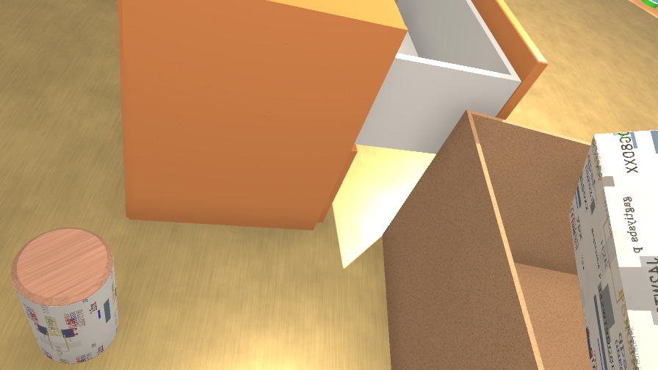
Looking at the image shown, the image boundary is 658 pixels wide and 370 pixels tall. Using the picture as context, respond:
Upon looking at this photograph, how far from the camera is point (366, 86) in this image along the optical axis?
413 mm

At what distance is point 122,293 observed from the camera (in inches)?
18.13

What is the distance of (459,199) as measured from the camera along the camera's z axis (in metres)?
0.43

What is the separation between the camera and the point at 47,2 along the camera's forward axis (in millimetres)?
711

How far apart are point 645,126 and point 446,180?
2.762 ft

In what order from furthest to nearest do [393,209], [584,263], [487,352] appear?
[393,209]
[584,263]
[487,352]

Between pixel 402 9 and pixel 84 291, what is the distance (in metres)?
0.57

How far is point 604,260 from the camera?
0.38 metres

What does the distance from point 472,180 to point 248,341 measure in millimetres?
269

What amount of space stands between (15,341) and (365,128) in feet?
1.22

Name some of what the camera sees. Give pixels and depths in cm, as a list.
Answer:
- can (68, 293): 32.7 cm

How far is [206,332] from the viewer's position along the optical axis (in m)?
0.46

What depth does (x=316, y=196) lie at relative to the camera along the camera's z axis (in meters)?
0.53

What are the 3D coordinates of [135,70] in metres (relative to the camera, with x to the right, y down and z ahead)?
(-0.154, -0.092, 0.369)

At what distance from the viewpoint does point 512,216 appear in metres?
0.57

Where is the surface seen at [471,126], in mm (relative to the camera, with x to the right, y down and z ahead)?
(133, -55, 434)

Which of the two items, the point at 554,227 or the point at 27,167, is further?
the point at 554,227

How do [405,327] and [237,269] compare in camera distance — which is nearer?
[405,327]
